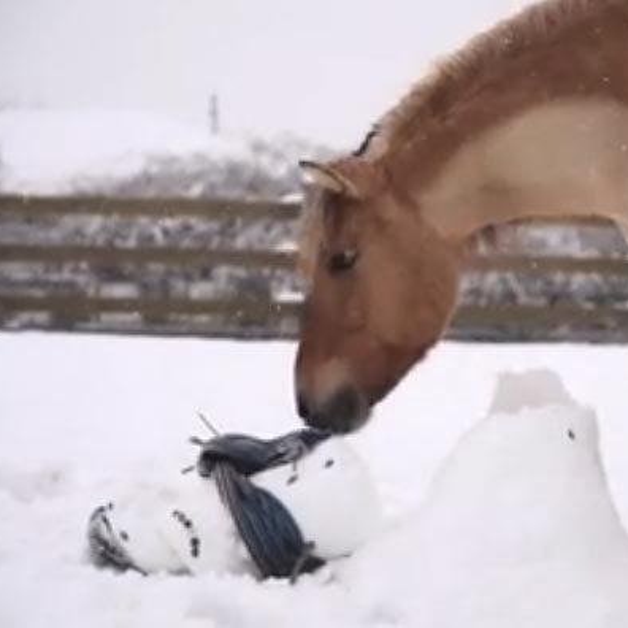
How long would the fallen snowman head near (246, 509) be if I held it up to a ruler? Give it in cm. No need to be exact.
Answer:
62 cm
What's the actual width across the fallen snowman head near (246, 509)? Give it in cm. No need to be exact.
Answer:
31 cm
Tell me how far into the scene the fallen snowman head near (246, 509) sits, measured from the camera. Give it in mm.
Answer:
2979 mm
